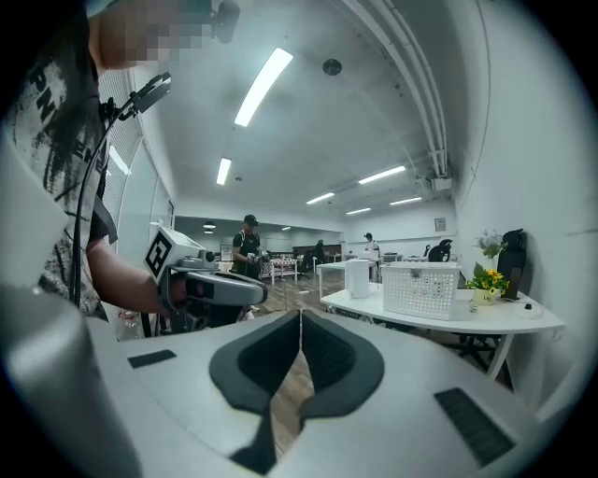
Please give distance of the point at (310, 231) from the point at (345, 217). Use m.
~1.97 metres
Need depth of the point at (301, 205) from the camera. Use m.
~6.05 metres
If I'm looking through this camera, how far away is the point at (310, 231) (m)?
~6.27 metres
